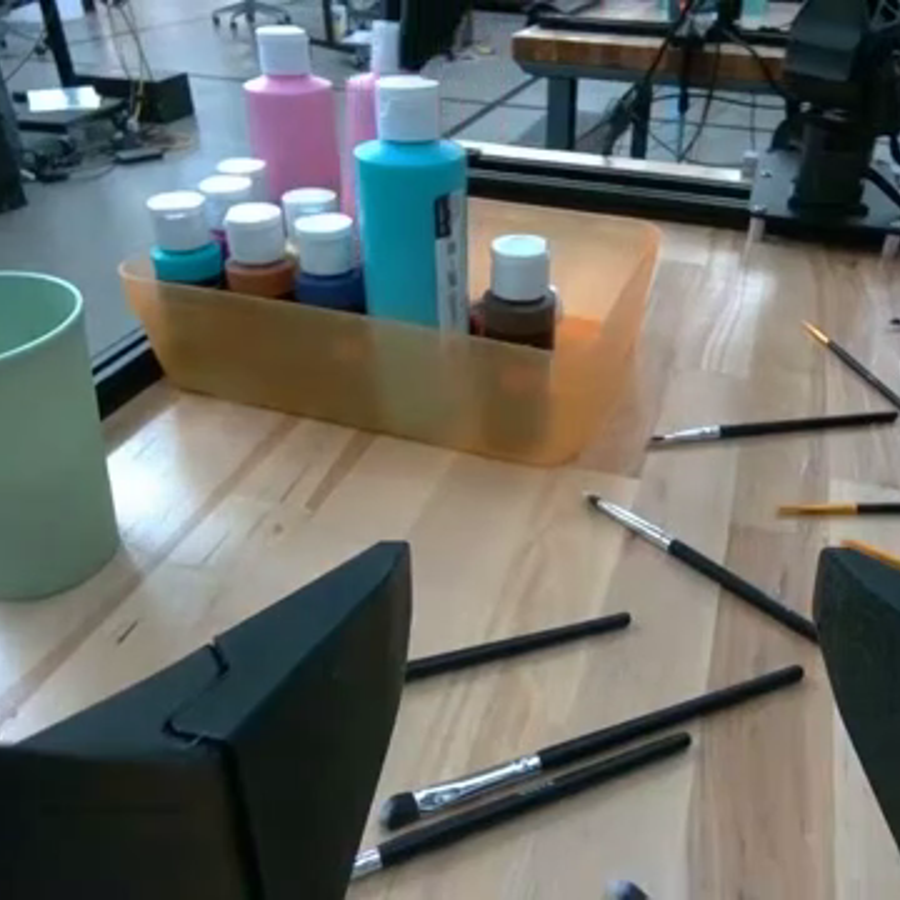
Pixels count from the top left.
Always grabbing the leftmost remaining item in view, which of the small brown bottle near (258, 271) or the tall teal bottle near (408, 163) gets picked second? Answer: the tall teal bottle
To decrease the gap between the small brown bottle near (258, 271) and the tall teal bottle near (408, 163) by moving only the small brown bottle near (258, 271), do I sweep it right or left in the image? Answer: right
